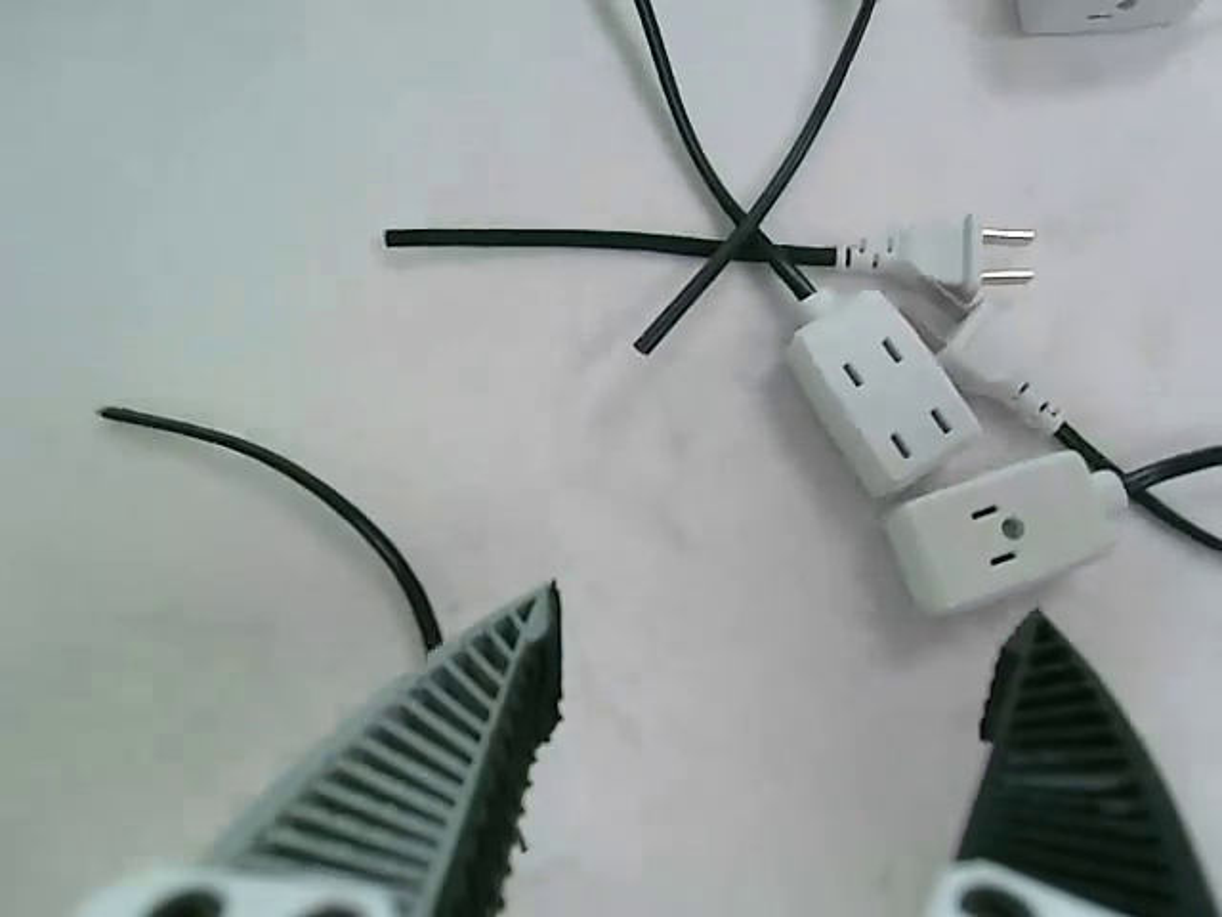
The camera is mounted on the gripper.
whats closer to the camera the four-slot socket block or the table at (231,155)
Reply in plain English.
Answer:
The four-slot socket block is closer to the camera.
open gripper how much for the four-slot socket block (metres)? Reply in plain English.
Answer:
Around 0.033 m across.
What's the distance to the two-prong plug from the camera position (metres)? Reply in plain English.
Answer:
The two-prong plug sits about 0.234 m away.
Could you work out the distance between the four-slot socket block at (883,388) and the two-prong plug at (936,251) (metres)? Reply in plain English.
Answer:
Roughly 0.045 m.
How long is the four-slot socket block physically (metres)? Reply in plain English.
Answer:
I'd put the four-slot socket block at 0.053 m.
